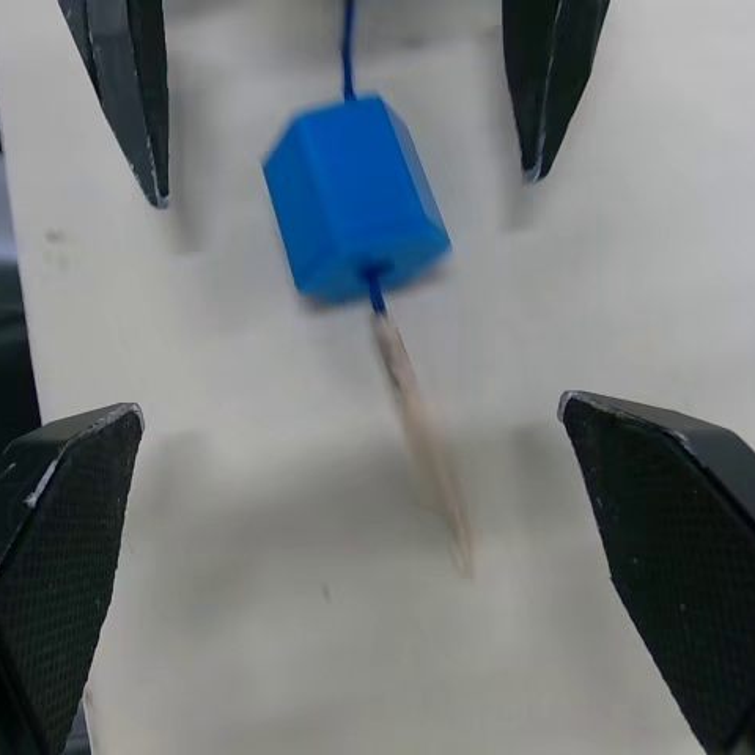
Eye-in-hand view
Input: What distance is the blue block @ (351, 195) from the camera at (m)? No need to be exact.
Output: 0.12 m
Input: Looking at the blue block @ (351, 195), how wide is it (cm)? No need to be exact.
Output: 3 cm
